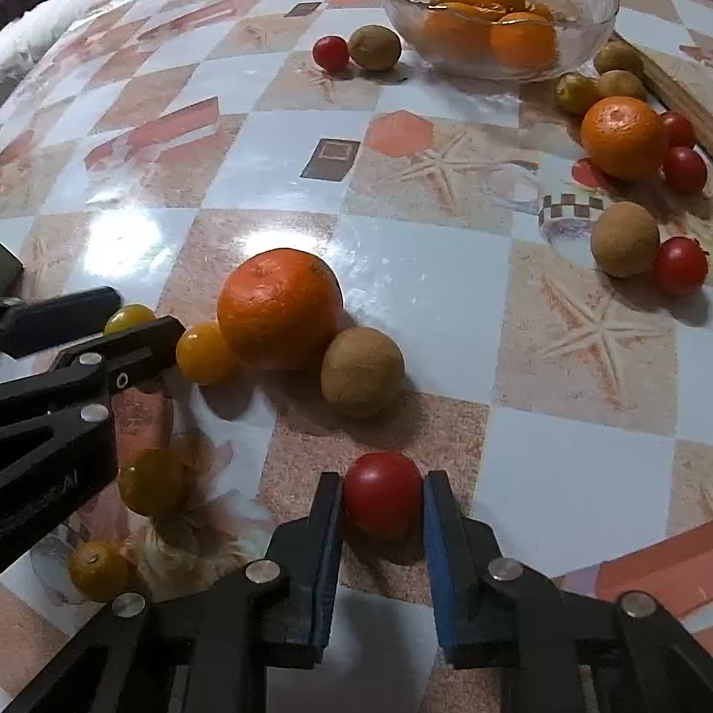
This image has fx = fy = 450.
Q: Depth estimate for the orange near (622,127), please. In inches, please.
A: 5.3 in
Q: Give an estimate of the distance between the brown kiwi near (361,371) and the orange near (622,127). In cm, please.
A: 13.6 cm
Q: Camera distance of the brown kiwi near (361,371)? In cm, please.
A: 12.1 cm
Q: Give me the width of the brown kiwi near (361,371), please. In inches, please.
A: 1.0 in
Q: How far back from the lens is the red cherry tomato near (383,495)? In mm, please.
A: 112 mm
